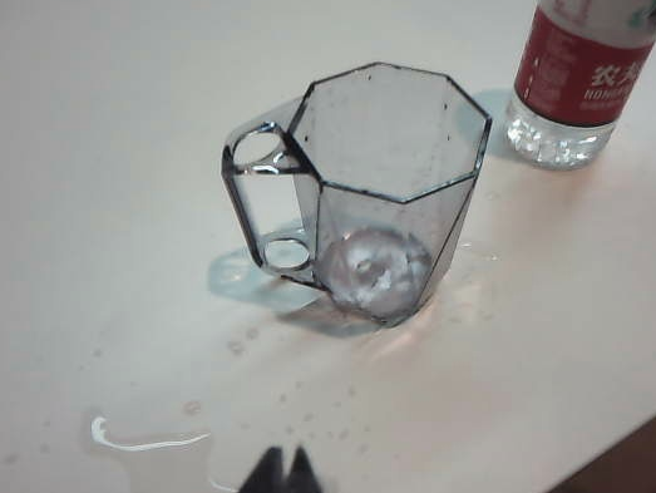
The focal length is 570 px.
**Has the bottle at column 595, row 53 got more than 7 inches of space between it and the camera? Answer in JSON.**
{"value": true}

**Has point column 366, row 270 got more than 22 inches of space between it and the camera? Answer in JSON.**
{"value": false}

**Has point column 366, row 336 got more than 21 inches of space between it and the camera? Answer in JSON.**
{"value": false}

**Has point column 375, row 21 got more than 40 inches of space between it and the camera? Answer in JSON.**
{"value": false}

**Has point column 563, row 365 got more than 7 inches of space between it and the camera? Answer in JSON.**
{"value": true}

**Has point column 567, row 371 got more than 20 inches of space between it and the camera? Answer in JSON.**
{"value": false}

